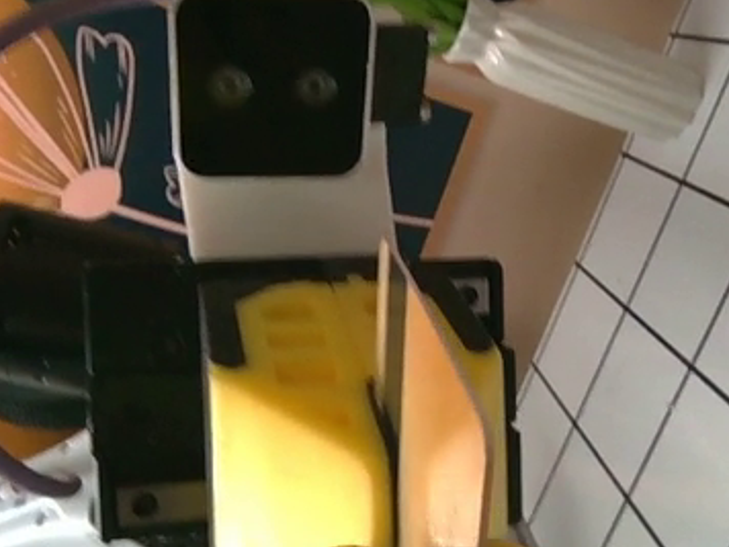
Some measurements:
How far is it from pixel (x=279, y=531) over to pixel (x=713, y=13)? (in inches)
about 22.8 in
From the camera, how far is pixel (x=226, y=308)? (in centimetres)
about 15.4 cm
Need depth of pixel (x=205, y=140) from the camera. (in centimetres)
about 18.1 cm
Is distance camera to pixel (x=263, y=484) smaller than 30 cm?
yes
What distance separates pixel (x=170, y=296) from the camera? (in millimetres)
about 184 mm
